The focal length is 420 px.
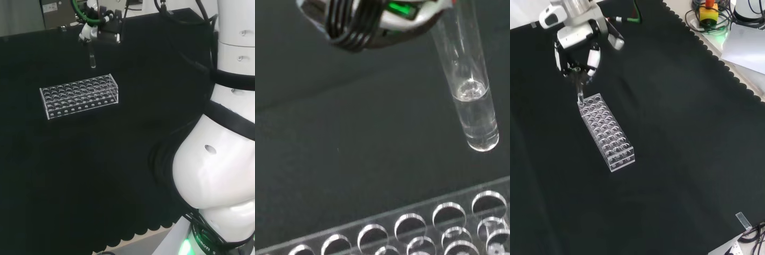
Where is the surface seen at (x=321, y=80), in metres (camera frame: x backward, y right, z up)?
(-0.460, -0.067, 0.052)

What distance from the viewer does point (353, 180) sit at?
370mm

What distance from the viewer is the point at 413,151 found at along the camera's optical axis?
37.2 cm

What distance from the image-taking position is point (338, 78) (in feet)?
1.495

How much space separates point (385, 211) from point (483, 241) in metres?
0.082

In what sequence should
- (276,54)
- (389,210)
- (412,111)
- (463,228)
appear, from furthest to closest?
(276,54)
(412,111)
(389,210)
(463,228)

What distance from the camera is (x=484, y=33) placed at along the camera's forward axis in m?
0.437

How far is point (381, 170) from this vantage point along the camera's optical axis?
369 mm

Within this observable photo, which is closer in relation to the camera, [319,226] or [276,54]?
[319,226]

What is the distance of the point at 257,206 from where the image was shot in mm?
381

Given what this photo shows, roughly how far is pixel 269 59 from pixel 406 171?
0.814 feet

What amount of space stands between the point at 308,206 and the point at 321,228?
0.027 metres

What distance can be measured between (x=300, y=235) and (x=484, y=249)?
0.492ft

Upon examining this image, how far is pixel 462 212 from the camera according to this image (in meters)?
0.317

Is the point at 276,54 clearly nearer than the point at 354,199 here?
No

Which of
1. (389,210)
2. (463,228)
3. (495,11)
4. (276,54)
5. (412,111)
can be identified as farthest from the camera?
(276,54)

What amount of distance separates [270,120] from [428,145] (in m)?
0.178

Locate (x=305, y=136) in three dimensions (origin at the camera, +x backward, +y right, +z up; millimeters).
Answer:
(-418, -78, -9)

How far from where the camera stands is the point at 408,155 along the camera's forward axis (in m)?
0.371

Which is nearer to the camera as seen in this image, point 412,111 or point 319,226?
point 319,226

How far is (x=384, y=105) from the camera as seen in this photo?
41.4 centimetres

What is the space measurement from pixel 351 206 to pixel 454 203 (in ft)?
0.300

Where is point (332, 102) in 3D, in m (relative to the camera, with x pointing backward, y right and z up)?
(-0.436, -0.053, 0.026)
